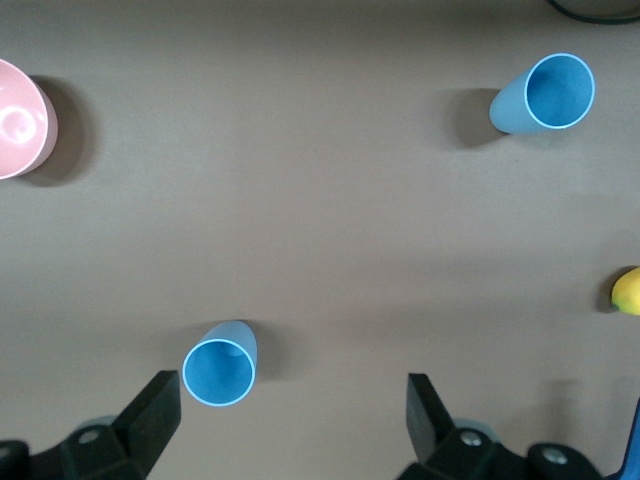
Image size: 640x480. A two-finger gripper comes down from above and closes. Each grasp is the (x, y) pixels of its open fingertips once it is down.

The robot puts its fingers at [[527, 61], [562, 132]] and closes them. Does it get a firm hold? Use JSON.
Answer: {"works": true}

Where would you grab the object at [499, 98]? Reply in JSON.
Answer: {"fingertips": [[532, 58], [555, 135]]}

